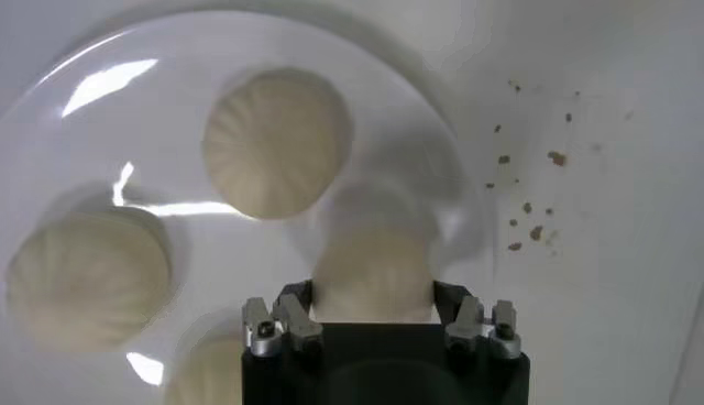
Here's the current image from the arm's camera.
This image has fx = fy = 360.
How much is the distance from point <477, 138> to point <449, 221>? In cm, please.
6.8 cm
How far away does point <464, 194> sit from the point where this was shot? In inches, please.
10.2 in
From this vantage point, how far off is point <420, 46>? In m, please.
0.256 m
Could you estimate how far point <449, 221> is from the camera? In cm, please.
26.0 cm
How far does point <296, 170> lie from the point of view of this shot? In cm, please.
23.8 cm
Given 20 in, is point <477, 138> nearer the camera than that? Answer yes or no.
yes
